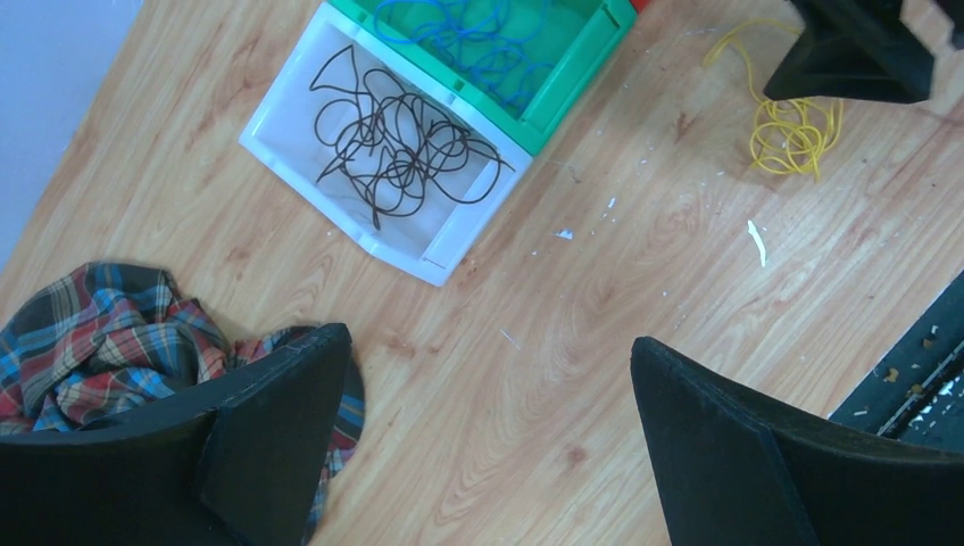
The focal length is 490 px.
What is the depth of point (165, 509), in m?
0.067
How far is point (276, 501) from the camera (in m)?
0.103
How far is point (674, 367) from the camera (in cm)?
11.4
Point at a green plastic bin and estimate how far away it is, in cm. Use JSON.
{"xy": [590, 39], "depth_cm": 33.4}
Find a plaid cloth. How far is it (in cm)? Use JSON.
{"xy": [108, 344], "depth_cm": 41.5}
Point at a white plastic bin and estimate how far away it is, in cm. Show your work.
Pixel: (423, 249)
Endpoints: (278, 77), (484, 226)
Size in the image = sqrt((484 - 278)**2 + (226 - 77)**2) = 254 px
Actual size ~ 18.5 cm
Distance = focal length * actual size / size in the image = 490 * 18.5 / 254 = 35.7 cm
